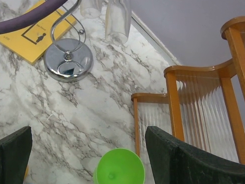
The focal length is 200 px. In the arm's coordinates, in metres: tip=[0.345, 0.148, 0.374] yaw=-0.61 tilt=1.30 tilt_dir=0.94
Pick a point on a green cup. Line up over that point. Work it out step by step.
Green cup: pixel (119, 173)
Spot straight below the gripper: (80, 173)
Offset right in the image ~ 0.079 m
Offset up in the image ~ -0.008 m
Image right, in the arm's axes = (cos(yaw), sin(yaw)) = (cos(-0.61), sin(-0.61)) = (0.820, -0.573)
Image up, in the arm's axes = (-sin(yaw), cos(yaw)) = (0.573, 0.820)
Move = offset right * image right + offset up * image up = 0.079 * (0.820, -0.573) + (-0.008) * (0.573, 0.820) = (0.060, -0.052) m
Goal = tip + move = (0.345, 0.148) + (0.060, -0.052) = (0.405, 0.096) m
Distance to move = sqrt(0.060**2 + (-0.052)**2) = 0.079 m
Lined up before moving (within 0.02 m)? 0.079 >= 0.02, so no
